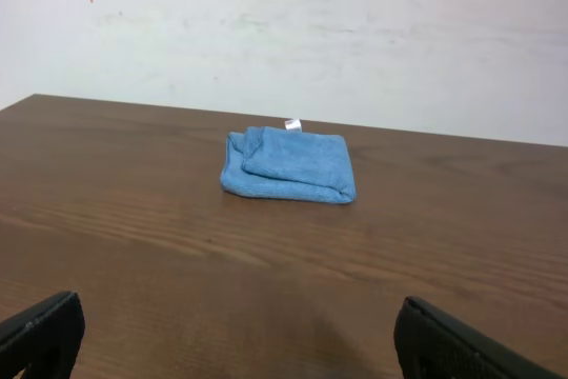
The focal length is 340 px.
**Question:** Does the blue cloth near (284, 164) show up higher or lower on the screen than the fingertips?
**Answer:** higher

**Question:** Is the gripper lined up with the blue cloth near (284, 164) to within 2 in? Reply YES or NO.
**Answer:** NO

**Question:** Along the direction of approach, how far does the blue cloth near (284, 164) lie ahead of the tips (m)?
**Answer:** 0.318 m

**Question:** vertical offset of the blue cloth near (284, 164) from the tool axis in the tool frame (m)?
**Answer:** down: 0.084 m

